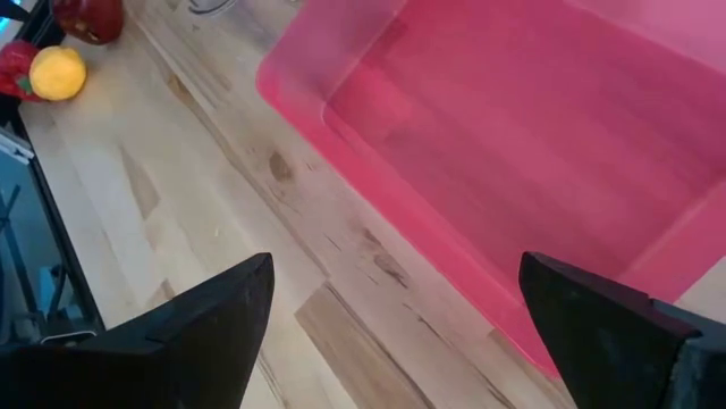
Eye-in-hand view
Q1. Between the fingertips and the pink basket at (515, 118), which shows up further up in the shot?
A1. the pink basket at (515, 118)

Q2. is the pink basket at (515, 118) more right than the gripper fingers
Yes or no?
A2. yes

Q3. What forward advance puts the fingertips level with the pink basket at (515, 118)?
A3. 150 mm

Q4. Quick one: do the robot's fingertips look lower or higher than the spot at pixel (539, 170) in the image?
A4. lower

